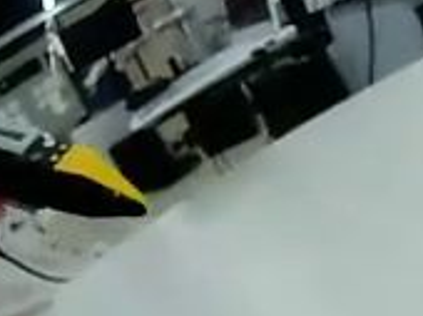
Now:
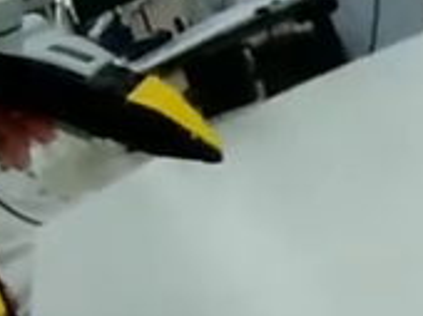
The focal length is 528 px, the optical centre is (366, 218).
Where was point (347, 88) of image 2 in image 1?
[345, 125]
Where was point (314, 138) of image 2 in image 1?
[325, 181]
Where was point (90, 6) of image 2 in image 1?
[84, 53]
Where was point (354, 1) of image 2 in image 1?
[348, 27]
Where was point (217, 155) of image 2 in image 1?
moved
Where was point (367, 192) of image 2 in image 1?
[384, 237]
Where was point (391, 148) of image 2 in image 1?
[403, 187]
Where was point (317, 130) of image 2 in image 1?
[326, 173]
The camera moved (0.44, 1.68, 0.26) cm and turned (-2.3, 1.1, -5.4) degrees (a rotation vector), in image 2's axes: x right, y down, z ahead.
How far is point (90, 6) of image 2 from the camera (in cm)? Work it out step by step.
Same point in image 1: (84, 53)
Lens distortion: too large to triangulate
Depth ≈ 286.9 cm
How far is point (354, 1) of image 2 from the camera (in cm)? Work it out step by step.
Same point in image 1: (348, 27)
Lens distortion: too large to triangulate
Depth ≈ 201.4 cm
